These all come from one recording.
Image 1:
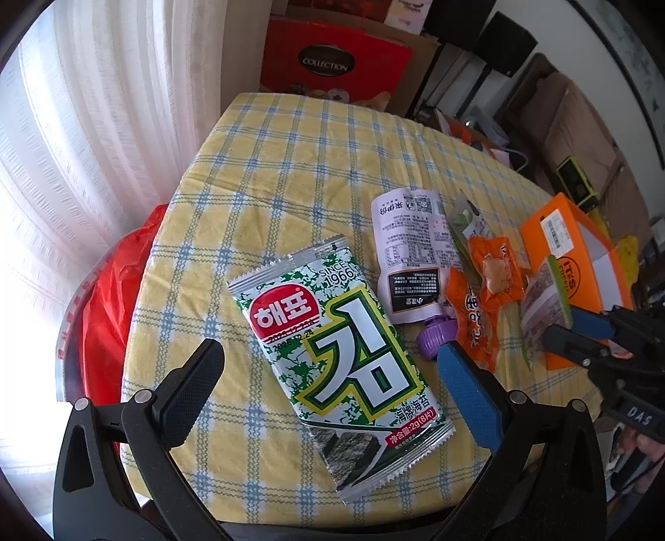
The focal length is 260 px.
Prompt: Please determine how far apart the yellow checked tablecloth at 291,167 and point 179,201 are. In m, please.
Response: 0.095 m

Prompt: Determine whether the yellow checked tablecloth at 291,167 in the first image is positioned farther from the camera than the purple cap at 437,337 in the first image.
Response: Yes

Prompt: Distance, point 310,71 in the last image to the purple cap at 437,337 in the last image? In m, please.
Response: 0.544 m

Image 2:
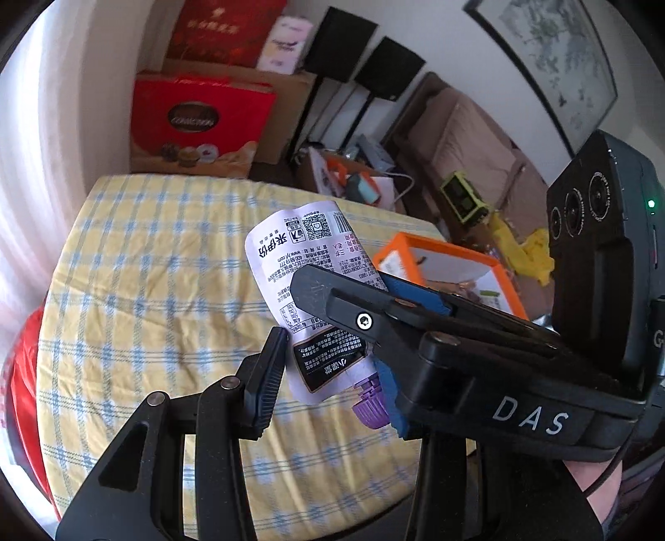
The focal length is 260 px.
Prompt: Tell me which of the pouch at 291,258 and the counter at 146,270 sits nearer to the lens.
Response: The pouch

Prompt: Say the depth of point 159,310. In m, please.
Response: 0.182 m

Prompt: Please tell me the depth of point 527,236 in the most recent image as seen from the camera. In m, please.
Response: 1.290 m

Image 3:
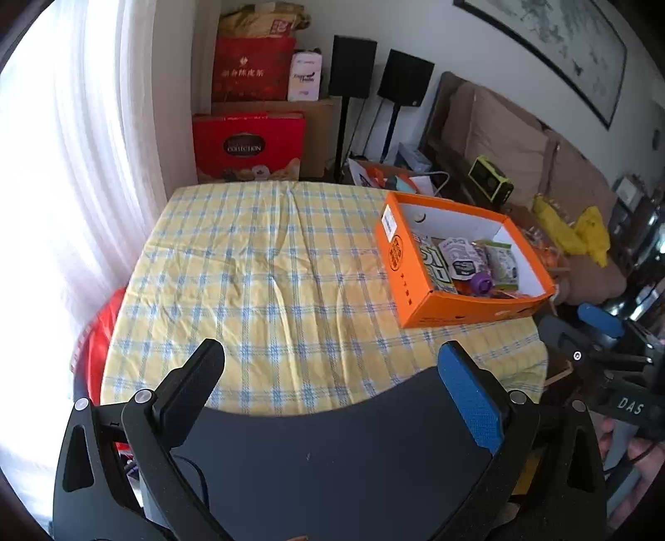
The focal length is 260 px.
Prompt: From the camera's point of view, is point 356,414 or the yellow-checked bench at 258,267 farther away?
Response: The yellow-checked bench at 258,267

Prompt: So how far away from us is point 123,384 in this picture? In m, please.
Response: 0.182 m

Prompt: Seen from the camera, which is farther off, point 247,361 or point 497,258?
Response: Point 497,258

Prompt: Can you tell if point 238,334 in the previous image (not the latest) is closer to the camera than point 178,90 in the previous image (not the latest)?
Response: Yes

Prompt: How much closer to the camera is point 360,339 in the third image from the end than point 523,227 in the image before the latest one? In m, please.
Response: 1.118 m

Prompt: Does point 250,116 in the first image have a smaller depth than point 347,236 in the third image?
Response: Yes

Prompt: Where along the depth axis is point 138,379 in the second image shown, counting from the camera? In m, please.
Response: 0.143 m

